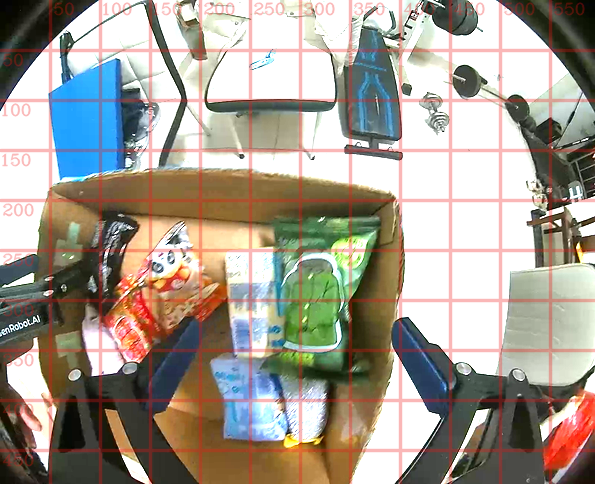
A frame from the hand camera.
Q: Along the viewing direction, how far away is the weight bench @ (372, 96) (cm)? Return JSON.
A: {"estimate_cm": 85.7}
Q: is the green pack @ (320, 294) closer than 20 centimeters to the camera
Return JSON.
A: {"estimate": true}
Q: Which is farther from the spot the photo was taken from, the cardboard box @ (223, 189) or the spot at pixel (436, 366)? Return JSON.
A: {"estimate": "cardboard box @ (223, 189)"}
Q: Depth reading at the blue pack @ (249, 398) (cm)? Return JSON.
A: {"estimate_cm": 16.8}
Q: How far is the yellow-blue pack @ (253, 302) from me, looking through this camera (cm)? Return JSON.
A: {"estimate_cm": 17.0}
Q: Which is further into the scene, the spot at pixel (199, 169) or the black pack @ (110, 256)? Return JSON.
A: {"estimate": "black pack @ (110, 256)"}
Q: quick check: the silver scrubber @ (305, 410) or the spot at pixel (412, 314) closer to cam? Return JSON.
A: {"estimate": "silver scrubber @ (305, 410)"}
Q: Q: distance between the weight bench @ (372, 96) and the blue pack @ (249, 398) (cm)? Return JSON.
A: {"estimate_cm": 117.4}
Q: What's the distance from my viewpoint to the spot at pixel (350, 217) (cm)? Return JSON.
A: {"estimate_cm": 15.0}
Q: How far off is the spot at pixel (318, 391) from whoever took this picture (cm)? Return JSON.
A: {"estimate_cm": 16.6}
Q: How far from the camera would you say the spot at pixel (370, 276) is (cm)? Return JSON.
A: {"estimate_cm": 15.0}
